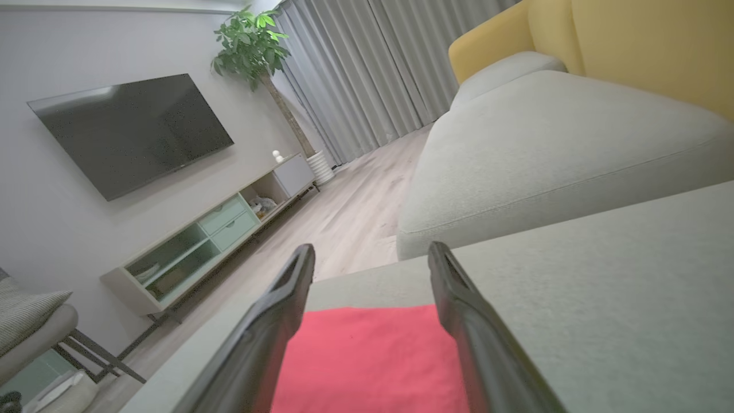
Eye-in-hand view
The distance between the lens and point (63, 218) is 1.62 meters.
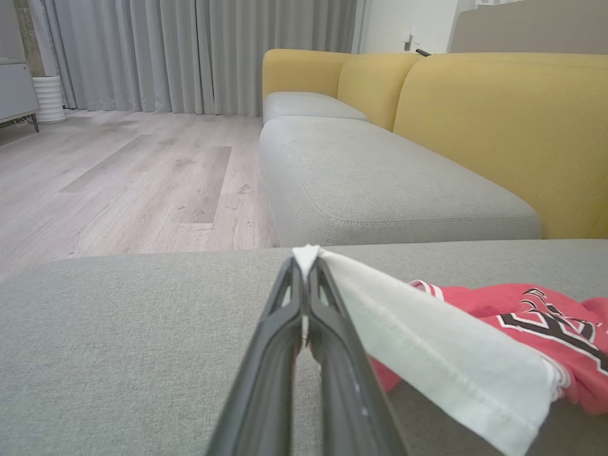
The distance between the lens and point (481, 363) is 0.11 meters.
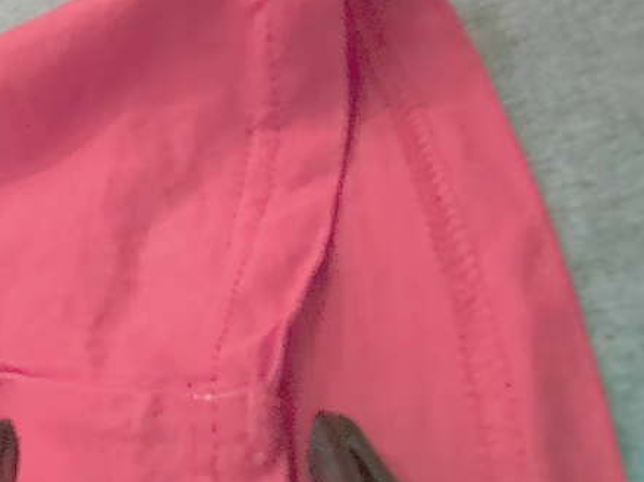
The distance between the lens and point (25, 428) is 0.12 meters.
